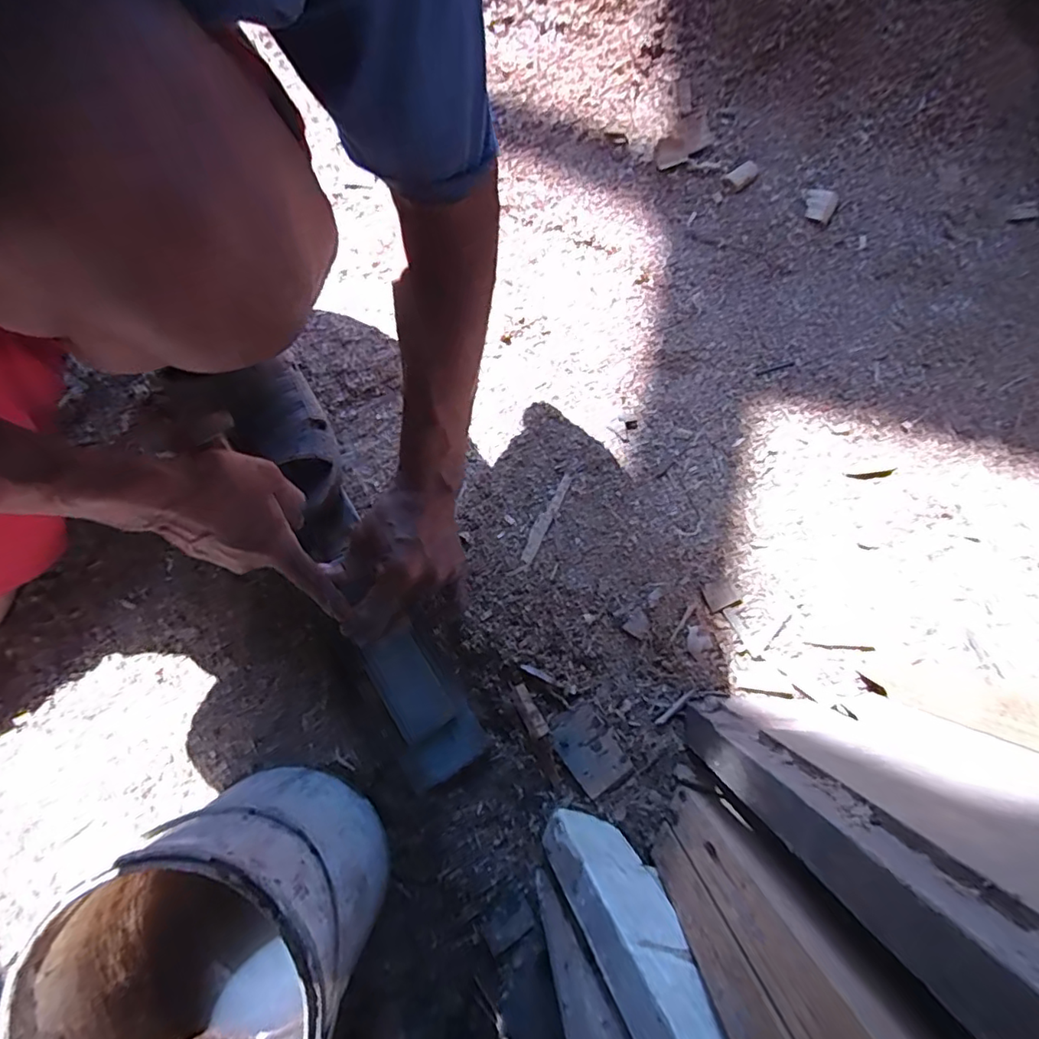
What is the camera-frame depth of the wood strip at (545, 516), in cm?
58.9
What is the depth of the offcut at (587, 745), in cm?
53.1
